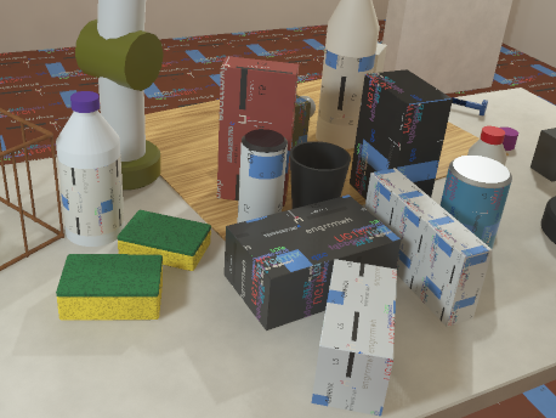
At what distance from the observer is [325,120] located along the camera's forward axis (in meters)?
1.03

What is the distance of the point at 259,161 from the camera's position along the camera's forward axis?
0.75 m

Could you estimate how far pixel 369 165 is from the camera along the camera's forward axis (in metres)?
0.90

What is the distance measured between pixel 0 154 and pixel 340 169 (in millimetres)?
375

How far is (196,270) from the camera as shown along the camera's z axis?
776 mm

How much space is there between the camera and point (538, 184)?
3.291ft

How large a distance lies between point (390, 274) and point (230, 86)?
305 mm

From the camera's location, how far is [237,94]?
81.7 cm

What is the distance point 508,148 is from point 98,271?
697 millimetres

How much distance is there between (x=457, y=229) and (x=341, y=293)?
157 millimetres

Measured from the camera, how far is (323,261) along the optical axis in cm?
69.2

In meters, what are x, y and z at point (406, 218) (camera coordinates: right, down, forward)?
(0.143, 0.010, 0.755)

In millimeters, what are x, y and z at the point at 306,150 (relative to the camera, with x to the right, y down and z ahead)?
(36, -75, 852)

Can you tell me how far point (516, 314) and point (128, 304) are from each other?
42.1cm

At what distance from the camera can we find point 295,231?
2.407 feet

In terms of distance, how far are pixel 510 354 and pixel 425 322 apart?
3.55 inches

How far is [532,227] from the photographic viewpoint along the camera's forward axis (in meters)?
0.90

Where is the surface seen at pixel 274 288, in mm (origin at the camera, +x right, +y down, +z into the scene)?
(-3, 79, 673)
